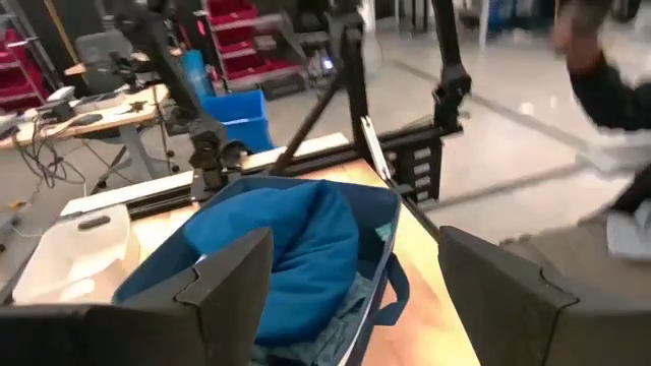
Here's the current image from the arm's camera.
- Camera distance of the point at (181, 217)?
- 74.3 cm.
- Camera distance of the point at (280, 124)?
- 333.5 cm.
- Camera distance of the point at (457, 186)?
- 216.9 cm.
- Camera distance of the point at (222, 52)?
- 392.5 cm.
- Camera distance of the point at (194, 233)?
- 39.1 cm.
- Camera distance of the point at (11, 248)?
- 221.9 cm.
